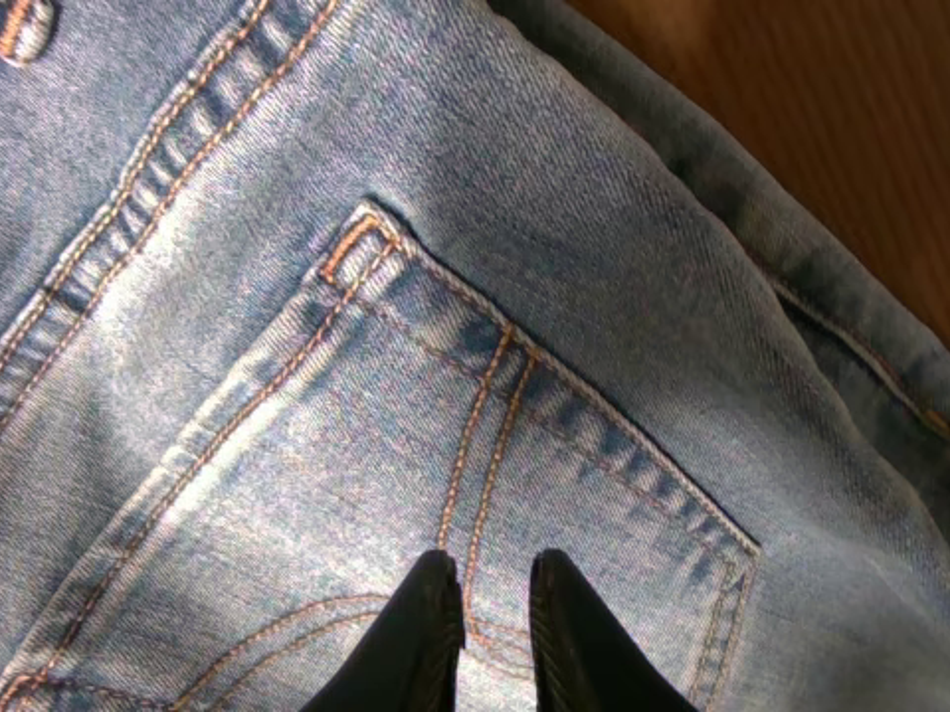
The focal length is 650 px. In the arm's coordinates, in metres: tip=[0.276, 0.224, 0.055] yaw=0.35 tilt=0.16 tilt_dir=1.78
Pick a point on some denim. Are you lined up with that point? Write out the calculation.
Denim: pixel (347, 293)
Spot straight below the gripper: (488, 490)
Error right in the image ≈ -0.023 m
Error up in the image ≈ 0.039 m
Image right, in the arm's axes = (cos(yaw), sin(yaw)) = (cos(0.35), sin(0.35)) = (0.939, 0.343)
Image up, in the arm's axes = (-sin(yaw), cos(yaw)) = (-0.343, 0.939)
Move = error right · image right + error up · image up = -0.023 · (0.939, 0.343) + 0.039 · (-0.343, 0.939) = (-0.035, 0.029) m
New position = tip + move = (0.276, 0.224) + (-0.035, 0.029) = (0.241, 0.253) m
Distance to move = √((-0.035)² + 0.029²) = 0.045 m
Lined up (within 0.02 m)? 0.045 ≥ 0.02, so no
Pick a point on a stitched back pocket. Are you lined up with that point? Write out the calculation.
Stitched back pocket: pixel (396, 436)
Spot straight below the gripper: (488, 490)
Error right in the image ≈ -0.017 m
Error up in the image ≈ 0.012 m
Image right, in the arm's axes = (cos(yaw), sin(yaw)) = (cos(0.35), sin(0.35)) = (0.939, 0.343)
Image up, in the arm's axes = (-sin(yaw), cos(yaw)) = (-0.343, 0.939)
Move = error right · image right + error up · image up = -0.017 · (0.939, 0.343) + 0.012 · (-0.343, 0.939) = (-0.020, 0.005) m
New position = tip + move = (0.276, 0.224) + (-0.020, 0.005) = (0.256, 0.229) m
Distance to move = √((-0.020)² + 0.005²) = 0.021 m
Lined up (within 0.02 m)? 0.021 ≥ 0.02, so no
